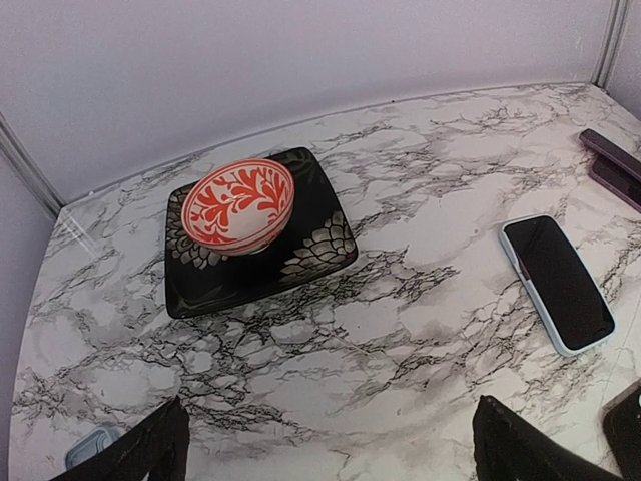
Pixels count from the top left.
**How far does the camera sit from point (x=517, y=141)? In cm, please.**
Maybe 41.8 centimetres.

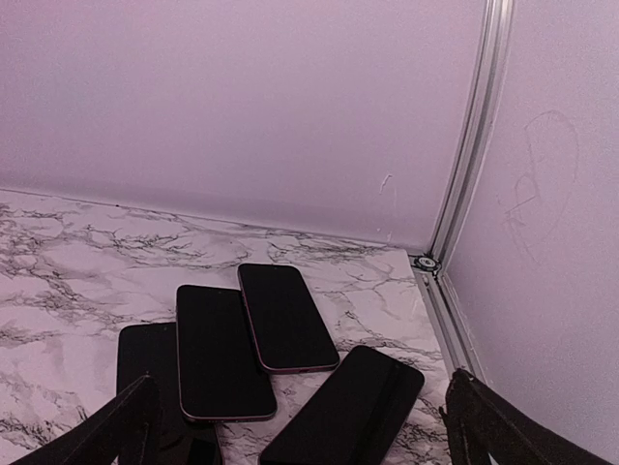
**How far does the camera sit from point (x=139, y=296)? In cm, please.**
Maybe 31.3 centimetres.

